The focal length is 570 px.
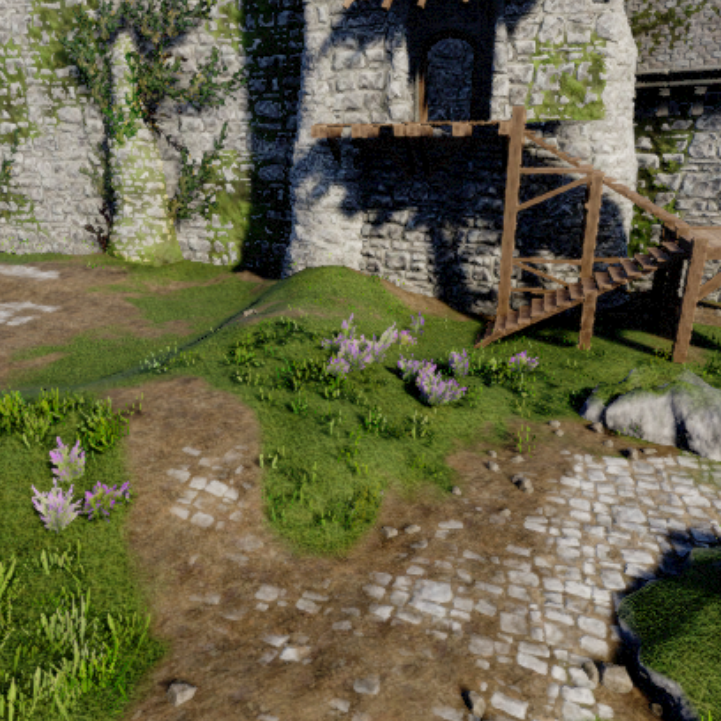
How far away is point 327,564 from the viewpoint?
8.17 metres

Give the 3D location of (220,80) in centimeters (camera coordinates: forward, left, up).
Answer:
(2297, 577, 1155)

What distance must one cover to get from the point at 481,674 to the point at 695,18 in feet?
63.8

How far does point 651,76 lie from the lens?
1786 centimetres

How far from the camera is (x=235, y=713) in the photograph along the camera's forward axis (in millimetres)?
5766

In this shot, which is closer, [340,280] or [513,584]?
[513,584]

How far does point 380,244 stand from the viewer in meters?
20.3

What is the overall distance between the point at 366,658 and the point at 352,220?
53.0ft

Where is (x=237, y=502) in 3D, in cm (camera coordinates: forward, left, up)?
(898, 193, -223)

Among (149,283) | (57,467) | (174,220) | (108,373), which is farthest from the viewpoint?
(174,220)

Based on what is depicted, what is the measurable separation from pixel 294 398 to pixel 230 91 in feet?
54.2

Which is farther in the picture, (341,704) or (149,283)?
(149,283)

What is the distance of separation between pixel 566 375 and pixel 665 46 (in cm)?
1135

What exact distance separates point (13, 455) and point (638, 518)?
1044 centimetres

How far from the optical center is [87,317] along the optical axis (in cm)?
1950

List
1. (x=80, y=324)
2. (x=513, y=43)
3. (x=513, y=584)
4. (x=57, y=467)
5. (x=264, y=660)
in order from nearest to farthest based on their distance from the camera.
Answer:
(x=264, y=660), (x=513, y=584), (x=57, y=467), (x=513, y=43), (x=80, y=324)

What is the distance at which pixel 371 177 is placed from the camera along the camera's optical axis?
65.9 ft

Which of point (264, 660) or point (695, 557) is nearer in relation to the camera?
point (264, 660)

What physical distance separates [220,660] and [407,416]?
665cm

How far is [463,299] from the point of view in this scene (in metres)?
19.3

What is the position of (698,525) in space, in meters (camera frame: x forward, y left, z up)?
(9.16, -5.45, -2.65)

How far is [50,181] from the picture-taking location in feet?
88.9

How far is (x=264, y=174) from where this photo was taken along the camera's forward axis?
23.8m
